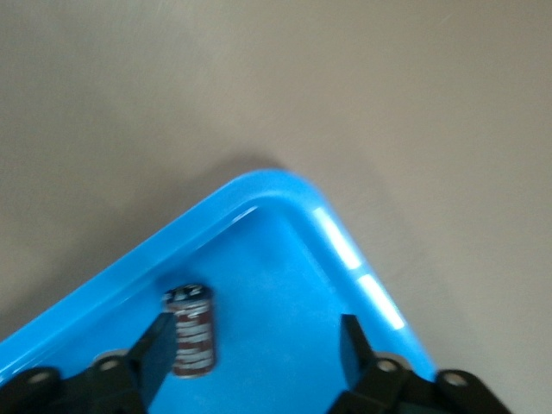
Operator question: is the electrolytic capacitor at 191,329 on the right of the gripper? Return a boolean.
False
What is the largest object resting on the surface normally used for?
Holding or carrying items
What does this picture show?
A small dark brown cylinder with pale markings sits in a shiny blue tray on a plain greyish-beige surface, with two black gripper fingers at the bottom edge.
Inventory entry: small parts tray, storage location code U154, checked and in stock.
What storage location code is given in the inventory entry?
The storage location code is U154.
